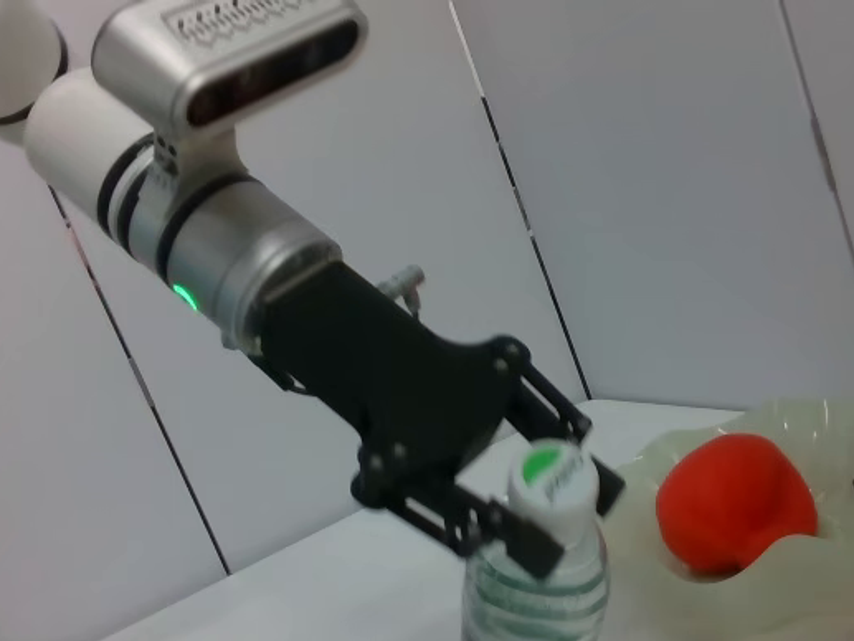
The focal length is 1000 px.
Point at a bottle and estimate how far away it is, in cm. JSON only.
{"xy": [531, 631], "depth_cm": 40.5}
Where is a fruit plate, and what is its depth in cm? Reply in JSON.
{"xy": [805, 577], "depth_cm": 44.5}
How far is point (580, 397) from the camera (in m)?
1.018
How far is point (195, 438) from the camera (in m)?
0.862
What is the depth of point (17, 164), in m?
0.788
